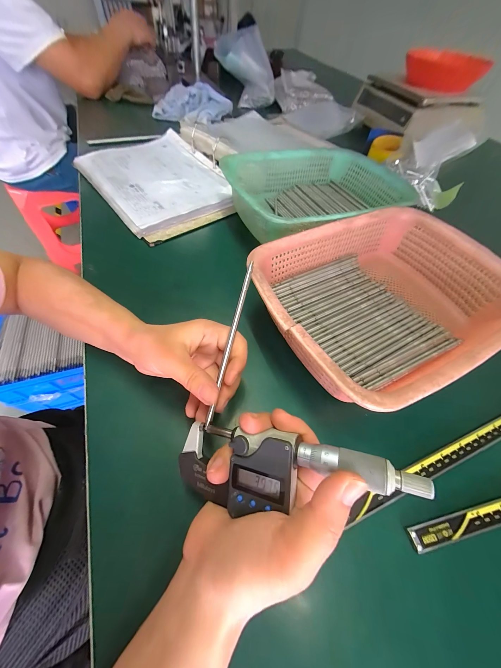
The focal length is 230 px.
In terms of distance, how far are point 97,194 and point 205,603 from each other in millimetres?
579

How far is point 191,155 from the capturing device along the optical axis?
0.50 metres

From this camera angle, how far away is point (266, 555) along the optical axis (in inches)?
4.40

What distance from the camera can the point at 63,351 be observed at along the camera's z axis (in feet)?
2.31

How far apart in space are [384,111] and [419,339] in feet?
2.44

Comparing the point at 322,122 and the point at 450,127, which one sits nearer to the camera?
the point at 450,127

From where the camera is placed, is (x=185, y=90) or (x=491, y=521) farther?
(x=185, y=90)

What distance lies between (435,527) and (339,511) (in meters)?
0.16

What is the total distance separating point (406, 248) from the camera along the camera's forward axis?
14.04 inches

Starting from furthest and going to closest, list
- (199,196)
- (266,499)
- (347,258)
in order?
(199,196)
(347,258)
(266,499)

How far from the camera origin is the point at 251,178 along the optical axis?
42.7cm

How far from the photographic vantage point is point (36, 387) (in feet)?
2.29

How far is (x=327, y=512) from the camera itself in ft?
0.36

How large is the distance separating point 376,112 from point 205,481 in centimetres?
93.9

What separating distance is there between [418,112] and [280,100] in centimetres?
41.4

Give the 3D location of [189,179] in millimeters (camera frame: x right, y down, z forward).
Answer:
(-122, -308, 457)

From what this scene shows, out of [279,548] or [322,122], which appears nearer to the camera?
[279,548]

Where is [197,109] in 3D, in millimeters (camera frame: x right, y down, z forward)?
(-138, -585, 600)

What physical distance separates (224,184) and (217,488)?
0.50 metres

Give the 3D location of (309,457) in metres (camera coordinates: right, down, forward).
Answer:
(0.036, 0.075, 0.139)

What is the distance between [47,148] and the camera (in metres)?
0.75

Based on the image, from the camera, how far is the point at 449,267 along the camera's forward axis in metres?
0.32

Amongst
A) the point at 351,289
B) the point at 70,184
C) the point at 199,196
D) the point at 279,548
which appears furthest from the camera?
the point at 70,184
